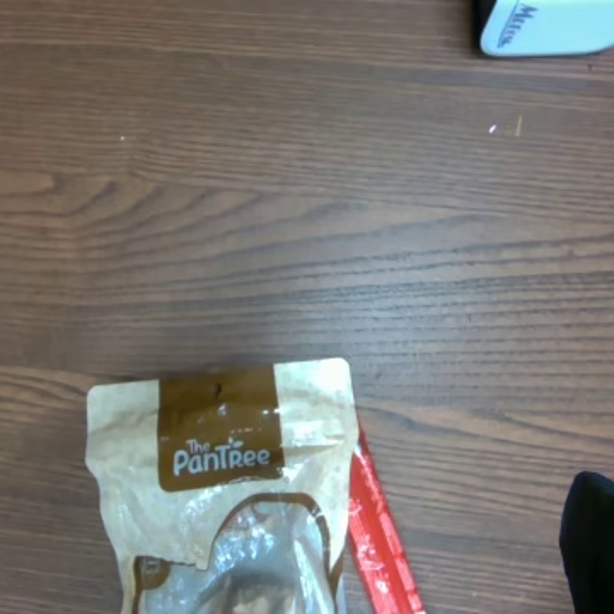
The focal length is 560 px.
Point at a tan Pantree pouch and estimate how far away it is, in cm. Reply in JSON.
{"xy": [222, 446], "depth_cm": 30.7}
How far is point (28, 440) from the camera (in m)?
0.336
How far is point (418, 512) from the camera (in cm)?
32.6
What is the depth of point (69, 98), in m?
0.357
